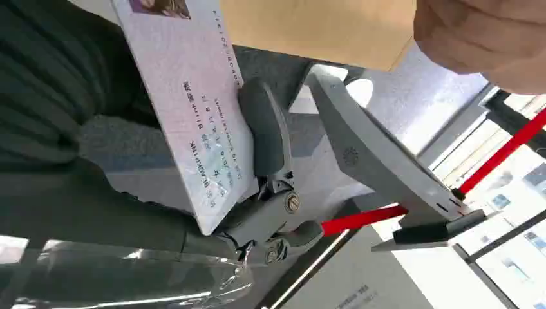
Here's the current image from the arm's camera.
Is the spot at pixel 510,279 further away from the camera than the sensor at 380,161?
Yes
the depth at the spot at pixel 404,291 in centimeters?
Depth: 279 cm.
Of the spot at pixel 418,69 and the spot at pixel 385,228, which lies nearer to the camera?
The spot at pixel 418,69 sits closer.
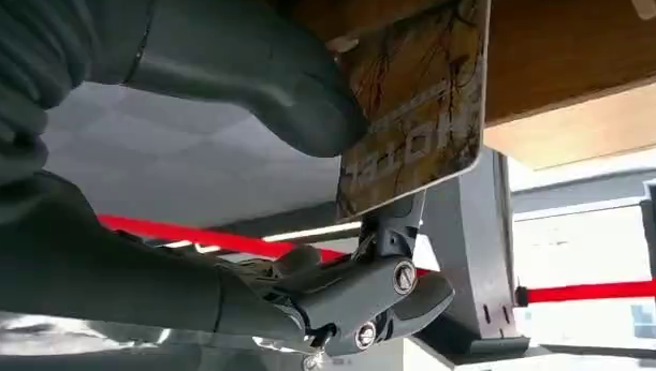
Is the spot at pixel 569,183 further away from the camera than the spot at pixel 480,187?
Yes
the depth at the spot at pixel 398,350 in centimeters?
Depth: 320 cm.
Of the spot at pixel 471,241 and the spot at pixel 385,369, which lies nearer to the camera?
The spot at pixel 471,241 sits closer.
